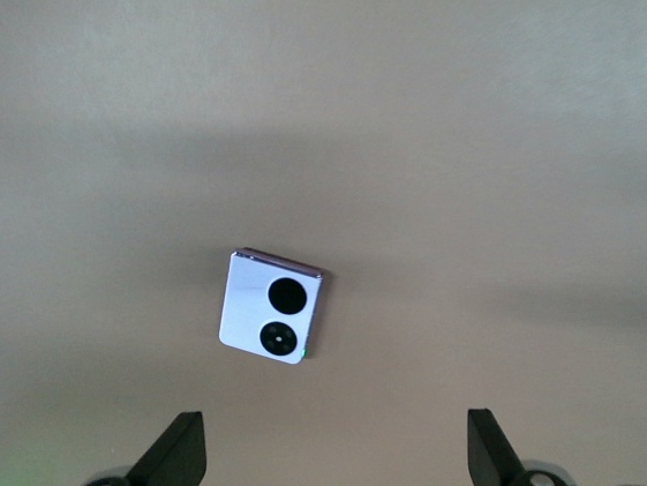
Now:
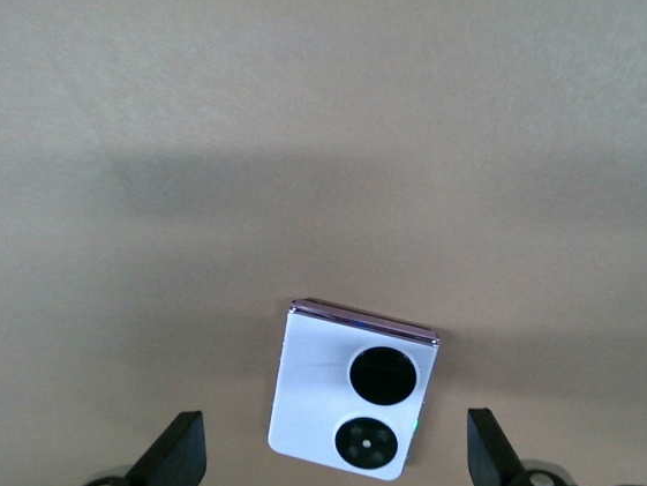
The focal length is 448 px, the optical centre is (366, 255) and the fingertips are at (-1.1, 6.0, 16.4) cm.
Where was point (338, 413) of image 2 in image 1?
[261, 319]
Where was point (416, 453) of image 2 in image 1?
[312, 349]
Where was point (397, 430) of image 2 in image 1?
[297, 330]
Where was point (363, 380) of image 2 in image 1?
[276, 298]
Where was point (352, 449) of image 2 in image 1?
[270, 342]
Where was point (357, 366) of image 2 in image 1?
[272, 290]
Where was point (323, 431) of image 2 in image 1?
[252, 330]
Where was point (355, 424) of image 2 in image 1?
[272, 326]
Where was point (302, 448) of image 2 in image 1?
[240, 341]
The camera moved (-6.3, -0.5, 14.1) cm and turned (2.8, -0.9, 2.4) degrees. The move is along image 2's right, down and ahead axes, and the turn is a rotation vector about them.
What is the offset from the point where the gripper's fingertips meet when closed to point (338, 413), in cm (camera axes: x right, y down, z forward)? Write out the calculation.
Same point in image 1: (261, 319)
Lens distortion: small
Without the rotation = (261, 319) rotated by (-2.8, 0.9, -2.4) degrees = (271, 345)
Shift in y = 345 - 413 = -68 px
Pixels from centre = 345 - 255 = 90 px
Depth = (focal length · move down - pixels from centre · move ahead) / shift = (448 · (-0.5) - 90 · 14.1) / (-68) = (-224 - 1269) / (-68) = -1493 / (-68) = 22.0 cm
Right of the camera = (x - centre x) · depth / focal length = (338 - 366) · 22.0 / 448 = -1.4 cm
Down from the camera = (y - centre y) · depth / focal length = (413 - 255) · 22.0 / 448 = 7.8 cm
Offset = (right, down, depth) - fingertips = (-1.4, 7.8, 22.0) - (-1.1, 6.0, 16.4) = (-0.3, 1.8, 5.6) cm
Is that point where the fingertips would close? no
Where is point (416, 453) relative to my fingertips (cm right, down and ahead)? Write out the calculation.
Same point in image 1: (312, 349)
Lens distortion: small
Without the rotation = (312, 349) rotated by (-2.8, 0.9, -2.4) degrees = (323, 374)
Shift in x = 323 - 416 = -93 px
Pixels from centre = 323 - 366 = -43 px
Depth = (focal length · move right - pixels from centre · move ahead) / shift = (448 · (-6.3) - (-43) · 14.1) / (-93) = (-2822.4 - (-606.3)) / (-93) = -2216.1 / (-93) = 23.8 cm
Right of the camera = (x - centre x) · depth / focal length = (416 - 366) · 23.8 / 448 = 2.7 cm
Down from the camera = (y - centre y) · depth / focal length = (453 - 255) · 23.8 / 448 = 10.5 cm
Offset = (right, down, depth) - fingertips = (2.7, 10.5, 23.8) - (-1.1, 6.0, 16.4) = (3.8, 4.5, 7.4) cm
Is that point where the fingertips would close? no
